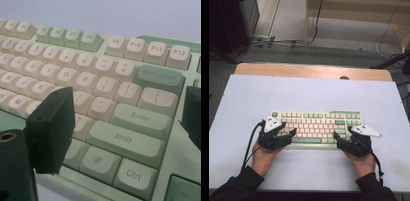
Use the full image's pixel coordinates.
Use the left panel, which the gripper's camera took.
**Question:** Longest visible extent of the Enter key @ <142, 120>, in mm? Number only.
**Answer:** 39

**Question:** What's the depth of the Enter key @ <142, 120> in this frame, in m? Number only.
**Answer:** 0.124

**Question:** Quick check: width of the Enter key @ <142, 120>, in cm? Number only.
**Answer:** 1.6

